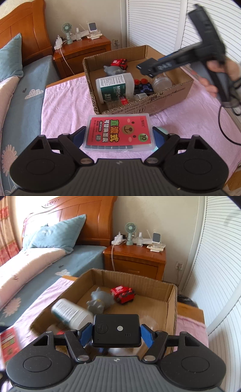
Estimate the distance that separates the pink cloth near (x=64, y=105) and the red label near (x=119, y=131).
Approximately 24.0 cm.
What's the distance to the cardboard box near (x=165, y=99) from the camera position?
24.0 cm from the camera.
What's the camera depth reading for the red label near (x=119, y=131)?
Depth: 13.3 cm.
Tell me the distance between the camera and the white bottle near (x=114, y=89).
The camera is 24.2 cm from the white bottle near (x=114, y=89).
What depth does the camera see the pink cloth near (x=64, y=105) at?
It's 30.9 cm away.
